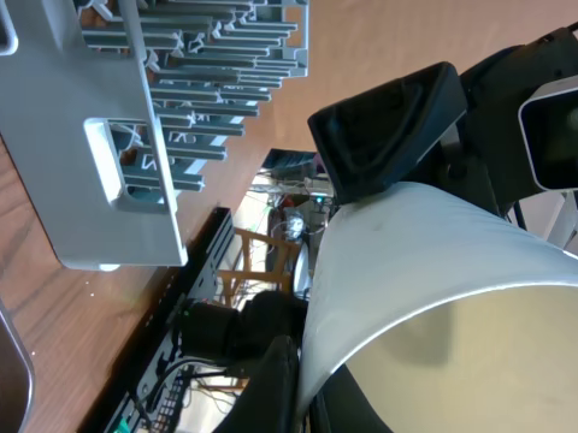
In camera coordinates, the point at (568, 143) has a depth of 16 cm.
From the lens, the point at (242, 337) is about 42 cm away.
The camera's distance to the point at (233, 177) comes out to 66 cm.
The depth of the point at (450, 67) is 14 cm.
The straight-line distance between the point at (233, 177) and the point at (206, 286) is 21 cm.
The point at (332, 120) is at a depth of 16 cm.
